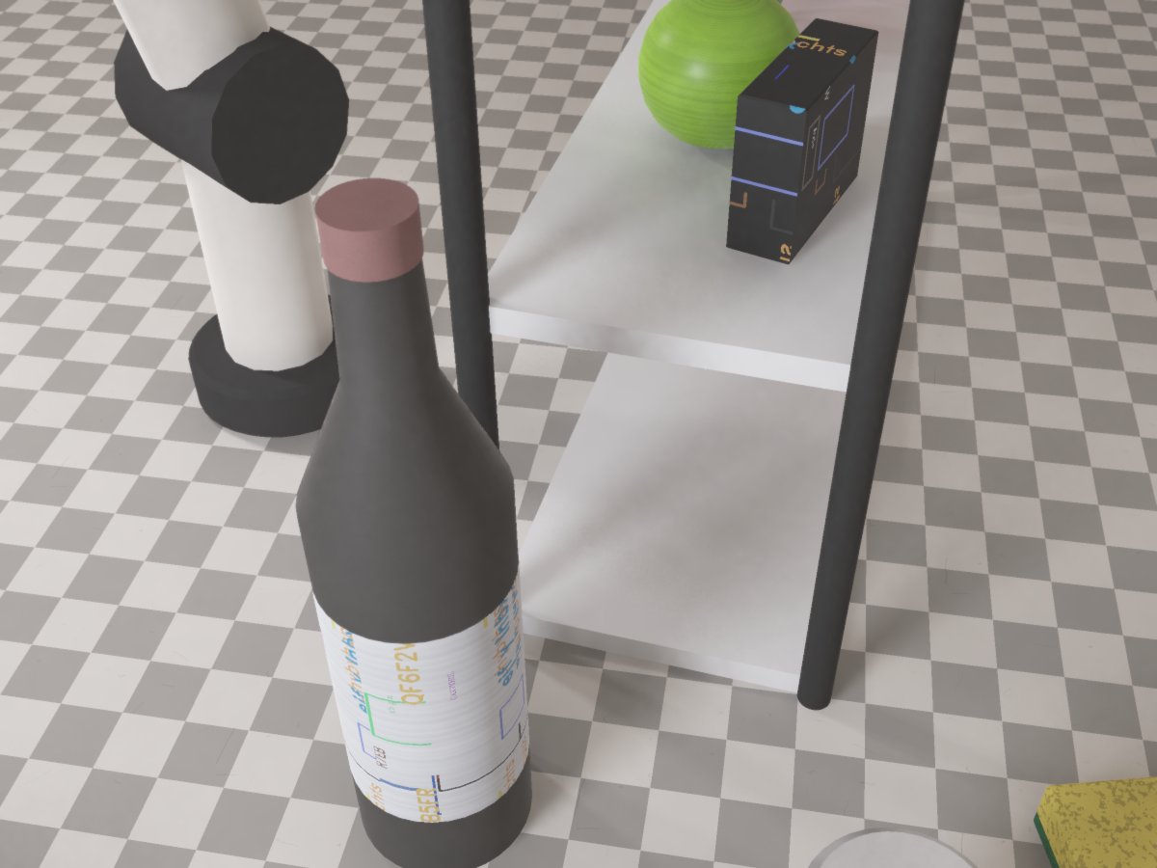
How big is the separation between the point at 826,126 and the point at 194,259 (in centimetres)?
53.1

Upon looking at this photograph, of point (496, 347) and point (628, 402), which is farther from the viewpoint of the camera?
point (496, 347)

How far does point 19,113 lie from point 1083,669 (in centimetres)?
92.1

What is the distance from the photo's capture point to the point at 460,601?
43.7 cm

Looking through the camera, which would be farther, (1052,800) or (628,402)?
(628,402)

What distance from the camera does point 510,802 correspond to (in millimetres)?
534

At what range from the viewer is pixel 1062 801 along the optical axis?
53.5cm

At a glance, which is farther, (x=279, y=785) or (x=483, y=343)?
(x=279, y=785)

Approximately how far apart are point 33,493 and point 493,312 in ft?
1.15

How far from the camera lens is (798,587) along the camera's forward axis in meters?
0.64

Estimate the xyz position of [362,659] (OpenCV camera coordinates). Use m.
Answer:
(-0.077, 0.080, 0.455)

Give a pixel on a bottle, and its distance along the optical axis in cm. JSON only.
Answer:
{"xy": [413, 557], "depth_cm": 41.8}

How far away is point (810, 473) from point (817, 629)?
6.11 inches

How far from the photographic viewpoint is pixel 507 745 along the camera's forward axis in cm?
50.9

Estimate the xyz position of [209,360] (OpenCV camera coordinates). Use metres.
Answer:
(-0.216, -0.043, 0.755)

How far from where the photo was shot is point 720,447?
2.378 ft

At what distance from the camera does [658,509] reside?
688 mm

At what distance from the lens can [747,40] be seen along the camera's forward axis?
0.56m
